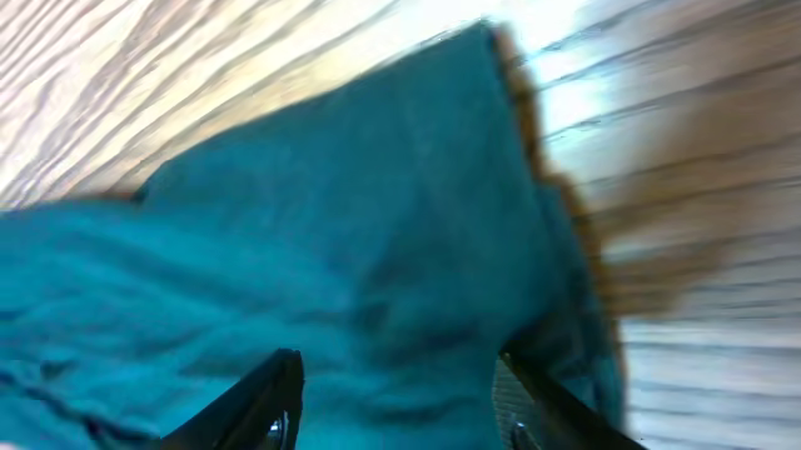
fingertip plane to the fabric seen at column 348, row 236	3.6 centimetres
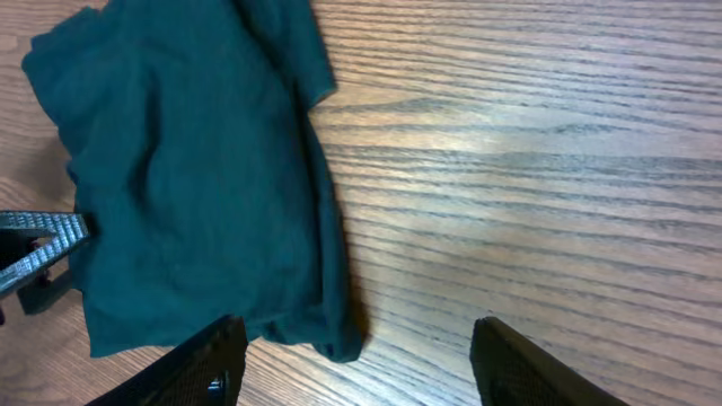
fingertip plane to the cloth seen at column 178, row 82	15.5 centimetres
